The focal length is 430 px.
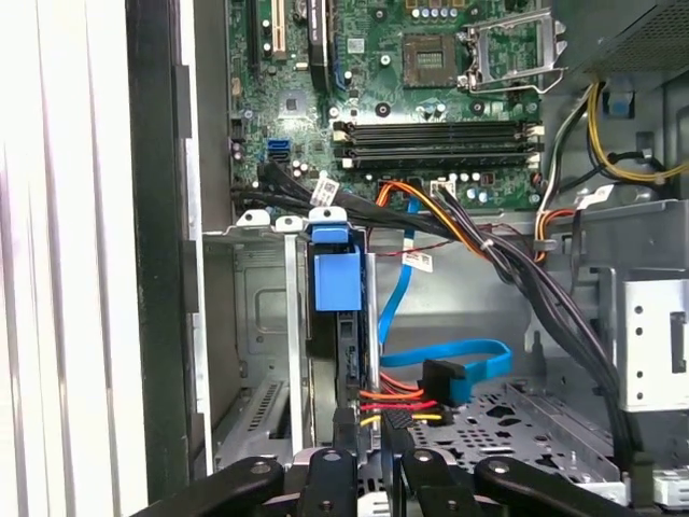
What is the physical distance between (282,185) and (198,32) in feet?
0.348

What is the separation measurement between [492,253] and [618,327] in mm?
92

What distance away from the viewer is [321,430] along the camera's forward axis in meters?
0.205

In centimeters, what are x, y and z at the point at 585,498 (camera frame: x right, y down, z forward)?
(5.4, 5.2, 9.4)

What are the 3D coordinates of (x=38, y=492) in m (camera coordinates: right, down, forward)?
(-0.259, 0.194, 0.359)

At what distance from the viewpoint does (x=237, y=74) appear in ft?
1.098

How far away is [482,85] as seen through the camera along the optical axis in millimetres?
335

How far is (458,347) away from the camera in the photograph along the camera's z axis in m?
0.234

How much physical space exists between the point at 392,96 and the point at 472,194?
10.0 centimetres

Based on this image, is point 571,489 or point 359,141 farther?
point 359,141

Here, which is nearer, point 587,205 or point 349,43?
point 587,205

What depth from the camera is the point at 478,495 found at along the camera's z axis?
0.106 metres

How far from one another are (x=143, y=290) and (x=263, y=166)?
0.150m

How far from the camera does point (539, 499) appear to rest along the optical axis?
0.314ft

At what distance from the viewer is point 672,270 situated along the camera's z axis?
21.0cm

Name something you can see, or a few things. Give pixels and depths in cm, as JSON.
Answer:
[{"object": "disk", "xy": [345, 344], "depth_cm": 20.5}]

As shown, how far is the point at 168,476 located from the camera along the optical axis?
0.602 feet

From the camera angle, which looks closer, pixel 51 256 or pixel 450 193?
pixel 450 193
